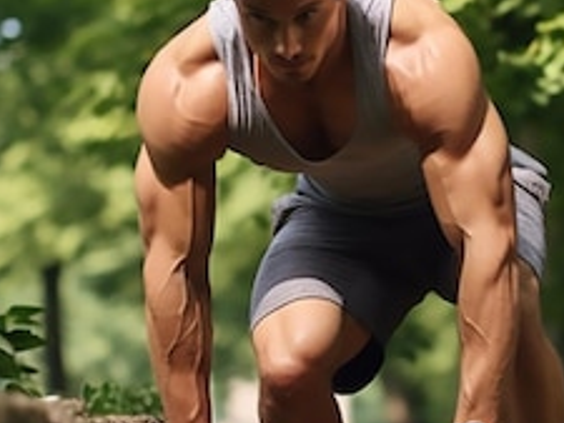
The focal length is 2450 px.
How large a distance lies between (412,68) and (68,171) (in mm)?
16362

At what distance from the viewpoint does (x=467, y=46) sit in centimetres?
515

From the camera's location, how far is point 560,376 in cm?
599

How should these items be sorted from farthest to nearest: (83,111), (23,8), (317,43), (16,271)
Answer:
1. (16,271)
2. (23,8)
3. (83,111)
4. (317,43)

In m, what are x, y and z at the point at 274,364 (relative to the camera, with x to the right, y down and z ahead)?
(-0.02, 0.34, 5.51)

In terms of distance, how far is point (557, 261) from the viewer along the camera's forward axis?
15719 millimetres

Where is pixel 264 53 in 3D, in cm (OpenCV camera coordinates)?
(-4, -33, 507)

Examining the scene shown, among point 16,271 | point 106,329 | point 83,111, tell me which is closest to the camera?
point 83,111

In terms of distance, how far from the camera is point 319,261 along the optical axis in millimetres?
5762

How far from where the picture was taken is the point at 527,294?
5.52 metres

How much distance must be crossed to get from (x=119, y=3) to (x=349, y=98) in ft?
35.2

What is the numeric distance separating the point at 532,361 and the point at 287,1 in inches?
51.4

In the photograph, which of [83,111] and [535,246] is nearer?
[535,246]

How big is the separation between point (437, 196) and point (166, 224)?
59cm

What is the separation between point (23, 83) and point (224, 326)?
8248 millimetres

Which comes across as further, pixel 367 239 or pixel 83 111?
pixel 83 111

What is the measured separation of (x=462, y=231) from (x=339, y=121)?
389 millimetres

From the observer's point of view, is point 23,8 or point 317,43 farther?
point 23,8

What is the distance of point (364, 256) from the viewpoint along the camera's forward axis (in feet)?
19.0

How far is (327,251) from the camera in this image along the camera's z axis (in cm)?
579

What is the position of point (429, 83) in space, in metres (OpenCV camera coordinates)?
(0.31, -0.27, 5.10)

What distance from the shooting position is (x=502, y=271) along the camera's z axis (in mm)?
5140

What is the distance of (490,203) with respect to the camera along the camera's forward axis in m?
5.12
